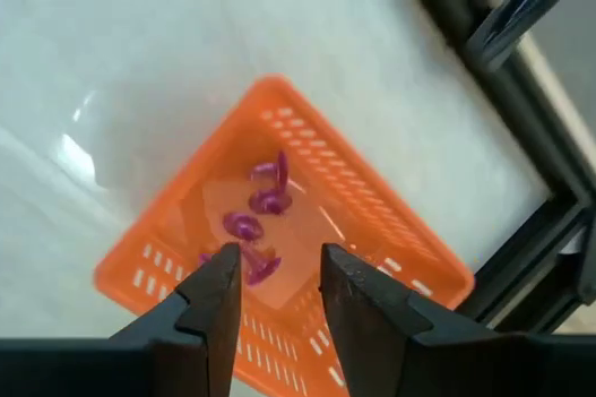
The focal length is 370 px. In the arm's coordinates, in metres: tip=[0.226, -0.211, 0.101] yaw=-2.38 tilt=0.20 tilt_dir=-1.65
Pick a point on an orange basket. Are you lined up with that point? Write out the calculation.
Orange basket: pixel (348, 210)
Going straight down, the gripper lands at: (246, 194)
Error right in the image ~ 0.062 m
Error up in the image ~ -0.012 m
Image right, in the arm's axes = (cos(yaw), sin(yaw)) = (cos(-2.38), sin(-2.38)) = (-0.724, -0.690)
Image up, in the arm's axes = (-sin(yaw), cos(yaw)) = (0.690, -0.724)
Move = error right * image right + error up * image up = 0.062 * (-0.724, -0.690) + (-0.012) * (0.690, -0.724) = (-0.053, -0.034) m
New position = tip + move = (0.226, -0.211) + (-0.053, -0.034) = (0.173, -0.245) m
Distance to move = sqrt((-0.053)**2 + (-0.034)**2) = 0.063 m
Lined up (within 0.02 m)? 0.063 >= 0.02, so no
